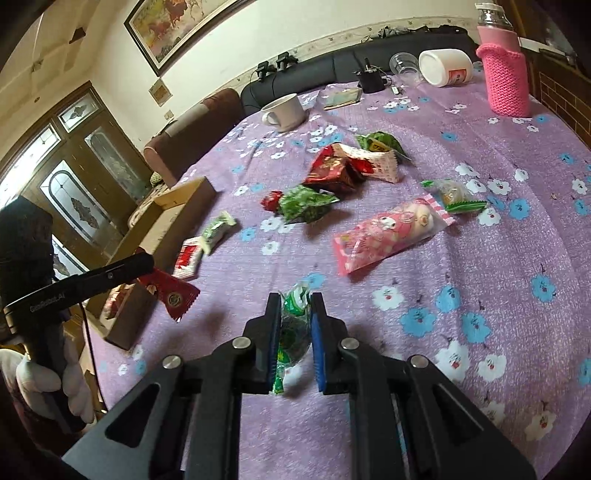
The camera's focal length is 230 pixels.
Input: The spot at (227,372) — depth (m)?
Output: roughly 0.063 meters
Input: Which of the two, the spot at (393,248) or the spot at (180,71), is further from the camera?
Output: the spot at (180,71)
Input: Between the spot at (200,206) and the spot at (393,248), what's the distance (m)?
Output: roughly 0.301 meters
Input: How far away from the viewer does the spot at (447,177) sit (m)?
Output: roughly 0.172 meters
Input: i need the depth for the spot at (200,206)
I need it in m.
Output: roughly 0.345 meters
